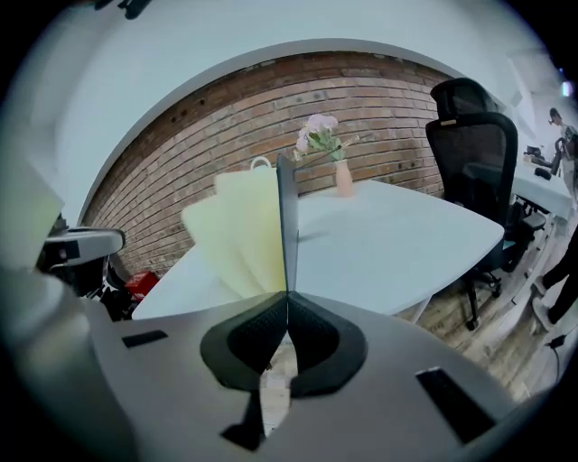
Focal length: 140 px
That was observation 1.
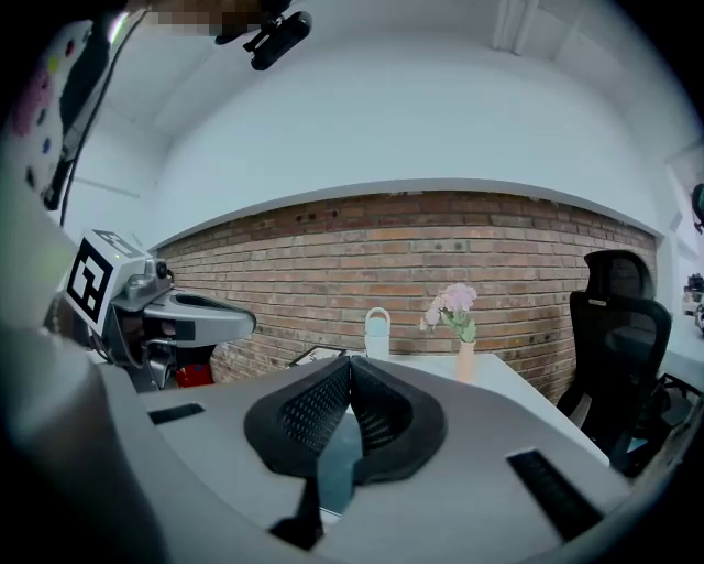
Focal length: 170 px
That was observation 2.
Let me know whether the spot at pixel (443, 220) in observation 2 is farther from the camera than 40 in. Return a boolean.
false
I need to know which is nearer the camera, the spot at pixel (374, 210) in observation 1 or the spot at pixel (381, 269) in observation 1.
the spot at pixel (381, 269) in observation 1
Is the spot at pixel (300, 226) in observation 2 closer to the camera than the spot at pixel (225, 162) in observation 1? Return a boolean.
false
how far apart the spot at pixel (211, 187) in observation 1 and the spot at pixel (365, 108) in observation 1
around 34.6 in
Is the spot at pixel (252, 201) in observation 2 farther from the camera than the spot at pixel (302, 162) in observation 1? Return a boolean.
true
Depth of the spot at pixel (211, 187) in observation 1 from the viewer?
around 25.2 in
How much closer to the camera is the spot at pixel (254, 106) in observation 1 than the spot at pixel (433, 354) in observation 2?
4.8 in
